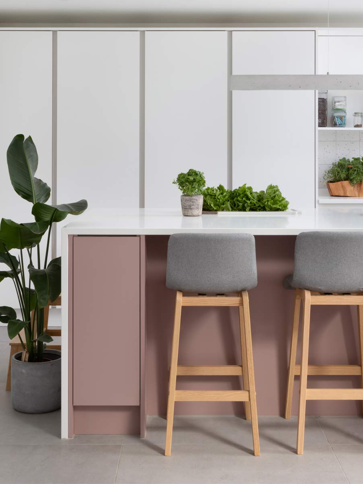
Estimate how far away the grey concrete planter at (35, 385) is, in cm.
323.2
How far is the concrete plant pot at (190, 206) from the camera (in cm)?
353.7
